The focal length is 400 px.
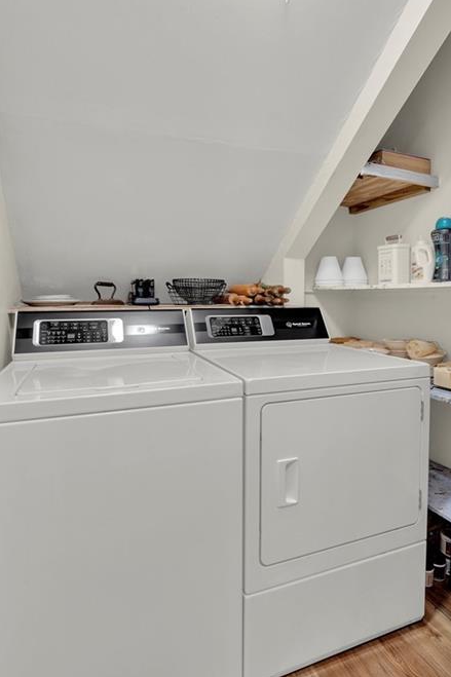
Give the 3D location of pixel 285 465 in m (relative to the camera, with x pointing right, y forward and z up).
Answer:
(0.20, 1.35, -0.42)

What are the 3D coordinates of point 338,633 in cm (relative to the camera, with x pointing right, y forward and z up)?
(42, 152, -109)

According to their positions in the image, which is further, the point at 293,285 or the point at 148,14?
the point at 293,285

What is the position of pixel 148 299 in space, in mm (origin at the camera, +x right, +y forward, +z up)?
(-402, 2066, 207)

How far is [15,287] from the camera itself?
197 cm

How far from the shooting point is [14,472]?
104 cm

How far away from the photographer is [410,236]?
7.77 ft

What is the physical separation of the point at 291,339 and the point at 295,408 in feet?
2.62

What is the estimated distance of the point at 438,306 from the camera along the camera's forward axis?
2261 millimetres

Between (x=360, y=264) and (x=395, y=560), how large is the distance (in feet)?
5.56

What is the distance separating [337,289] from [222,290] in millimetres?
805

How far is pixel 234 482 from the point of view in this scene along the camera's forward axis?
51.1 inches

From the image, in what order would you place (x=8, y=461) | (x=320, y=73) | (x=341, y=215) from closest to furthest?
(x=8, y=461)
(x=320, y=73)
(x=341, y=215)

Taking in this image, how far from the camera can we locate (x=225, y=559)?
132cm

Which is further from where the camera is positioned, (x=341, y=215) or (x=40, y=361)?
(x=341, y=215)

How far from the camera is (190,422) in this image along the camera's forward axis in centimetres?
122

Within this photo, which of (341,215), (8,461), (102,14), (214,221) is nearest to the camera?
(8,461)

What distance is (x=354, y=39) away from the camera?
1.55 metres

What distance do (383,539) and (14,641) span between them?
1.25 m

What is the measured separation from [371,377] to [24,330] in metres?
1.44

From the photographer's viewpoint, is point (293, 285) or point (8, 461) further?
point (293, 285)

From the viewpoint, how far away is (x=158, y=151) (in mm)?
1761

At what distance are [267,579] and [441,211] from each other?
202 cm
